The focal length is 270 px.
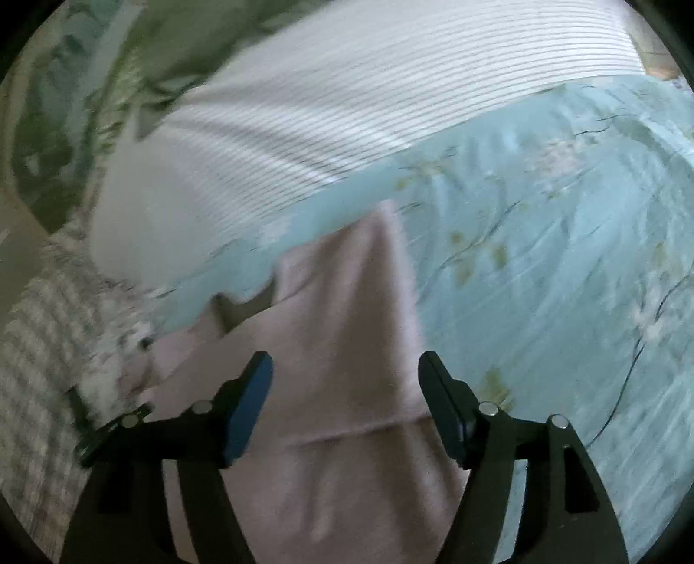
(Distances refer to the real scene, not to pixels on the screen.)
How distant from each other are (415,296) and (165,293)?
2.204ft

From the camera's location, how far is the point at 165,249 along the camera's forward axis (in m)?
0.490

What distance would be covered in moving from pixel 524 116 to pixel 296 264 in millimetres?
340

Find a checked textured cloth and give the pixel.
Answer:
(39, 347)

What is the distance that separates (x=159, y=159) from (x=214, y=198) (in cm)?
13.0

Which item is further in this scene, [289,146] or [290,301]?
[289,146]

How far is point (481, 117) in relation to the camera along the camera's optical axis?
0.259 m

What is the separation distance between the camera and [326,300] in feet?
0.828

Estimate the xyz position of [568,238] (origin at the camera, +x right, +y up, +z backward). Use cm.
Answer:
(15.6, 3.3, -13.5)

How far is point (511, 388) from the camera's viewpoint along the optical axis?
0.124 metres

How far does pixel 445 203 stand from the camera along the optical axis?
0.225 meters

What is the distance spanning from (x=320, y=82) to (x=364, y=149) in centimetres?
11.5

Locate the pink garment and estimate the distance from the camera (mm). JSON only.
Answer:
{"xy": [347, 313], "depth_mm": 227}

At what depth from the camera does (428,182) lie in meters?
0.255

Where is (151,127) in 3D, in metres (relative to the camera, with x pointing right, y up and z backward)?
(-0.315, 0.259, -0.291)

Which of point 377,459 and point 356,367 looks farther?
point 356,367

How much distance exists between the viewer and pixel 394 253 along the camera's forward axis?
0.726 feet

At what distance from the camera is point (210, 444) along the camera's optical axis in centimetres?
6.2
